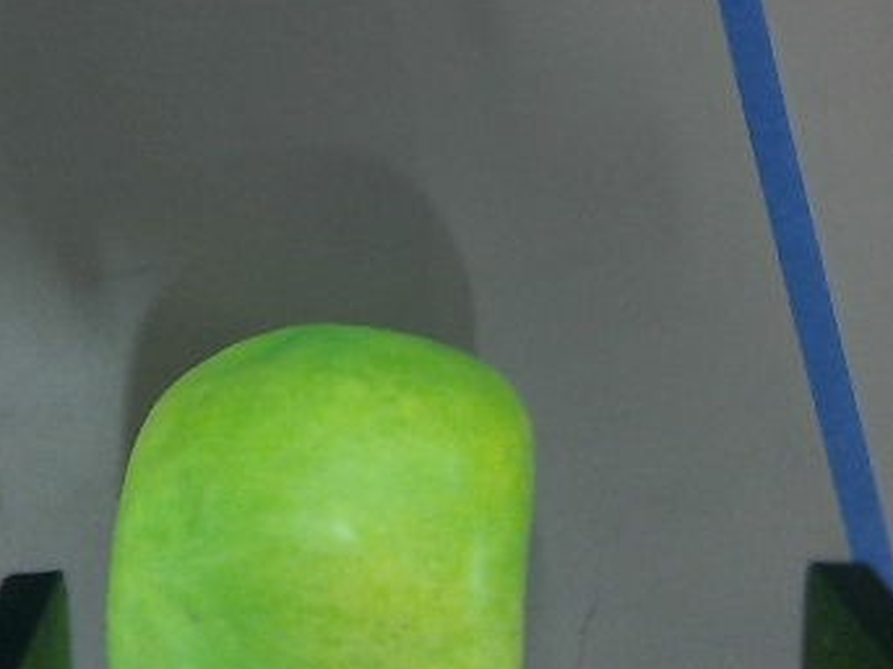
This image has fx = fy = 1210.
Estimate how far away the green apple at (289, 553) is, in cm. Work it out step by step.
True size ≈ 6.5 cm
Edge pixels: (113, 553), (527, 553)
Apparent size = 527 - 113 = 414 px
Depth = focal length · true size / apparent size = 1210 · 6.5 / 414 = 19.0 cm
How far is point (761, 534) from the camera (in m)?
0.272
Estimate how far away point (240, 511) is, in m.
0.178
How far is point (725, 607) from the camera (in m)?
0.272
